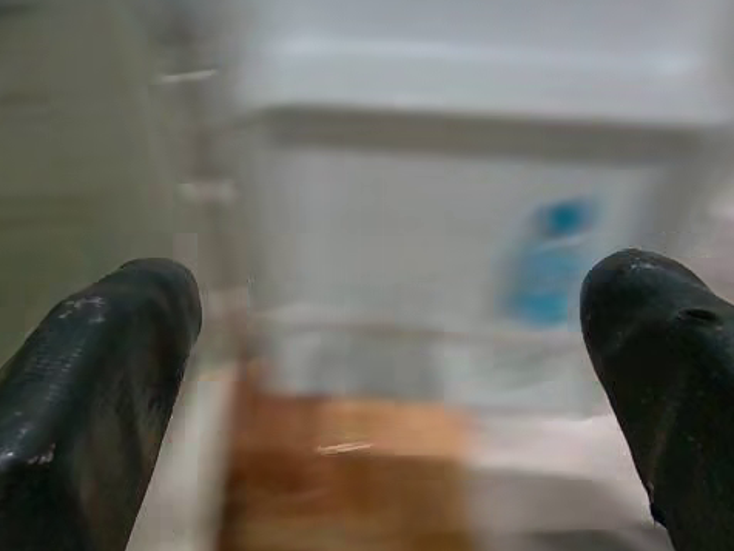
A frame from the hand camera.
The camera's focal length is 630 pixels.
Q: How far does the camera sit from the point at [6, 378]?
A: About 6.5cm.
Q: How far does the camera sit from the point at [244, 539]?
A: About 88.5cm.
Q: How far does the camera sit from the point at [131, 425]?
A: About 7.4cm.
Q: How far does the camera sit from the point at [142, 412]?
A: About 7.8cm.
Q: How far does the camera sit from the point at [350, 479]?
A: About 94.1cm.
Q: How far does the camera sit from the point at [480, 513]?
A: About 92.2cm.
